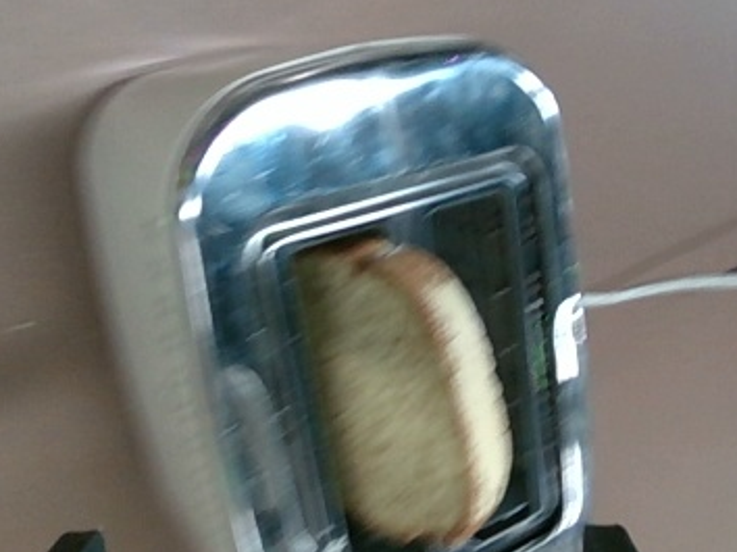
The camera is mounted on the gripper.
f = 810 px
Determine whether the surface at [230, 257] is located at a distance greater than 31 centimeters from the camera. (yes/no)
No
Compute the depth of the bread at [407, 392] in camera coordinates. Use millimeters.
The camera is 259 millimeters from the bread at [407, 392].
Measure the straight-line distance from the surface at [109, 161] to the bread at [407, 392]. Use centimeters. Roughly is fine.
They're about 16 centimeters apart.
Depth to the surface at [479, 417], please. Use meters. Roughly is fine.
0.25 meters from the camera.
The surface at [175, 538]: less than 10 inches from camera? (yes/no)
No
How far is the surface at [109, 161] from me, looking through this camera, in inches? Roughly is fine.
Around 13 inches.
